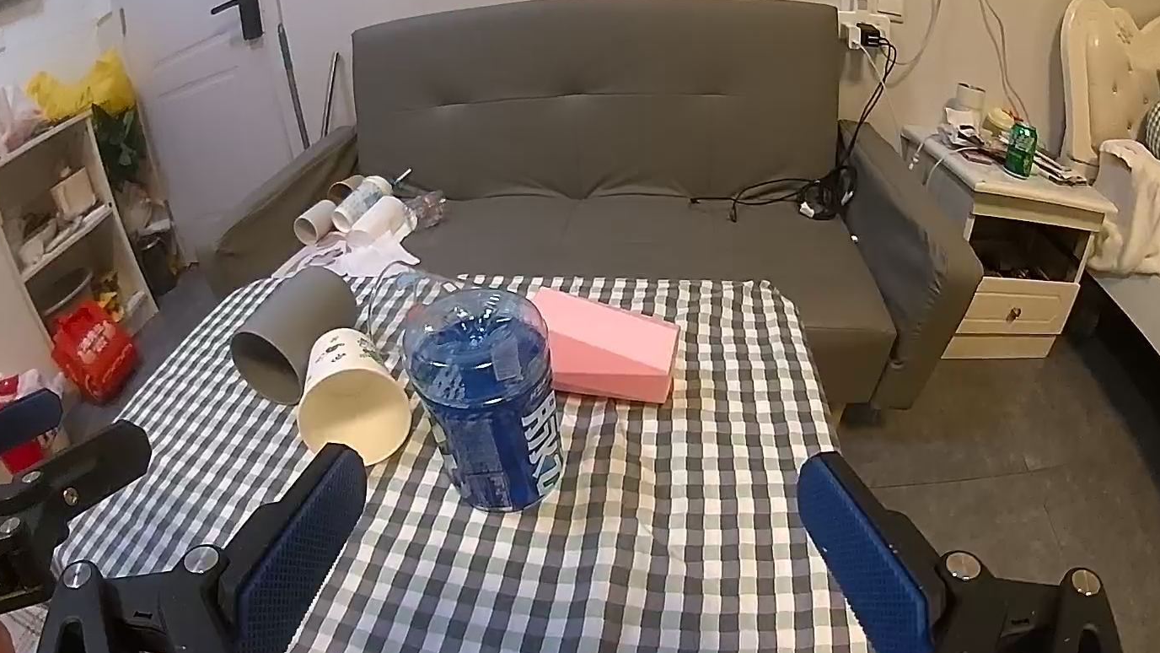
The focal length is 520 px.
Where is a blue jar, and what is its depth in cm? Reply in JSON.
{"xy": [474, 348], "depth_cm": 23.4}
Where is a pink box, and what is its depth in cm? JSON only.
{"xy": [605, 352], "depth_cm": 31.5}
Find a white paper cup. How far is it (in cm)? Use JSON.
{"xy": [352, 402], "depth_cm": 29.6}
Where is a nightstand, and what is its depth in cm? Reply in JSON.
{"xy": [1031, 264], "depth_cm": 101.1}
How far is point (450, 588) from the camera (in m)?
0.231
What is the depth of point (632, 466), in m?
0.292
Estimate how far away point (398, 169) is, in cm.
121.4
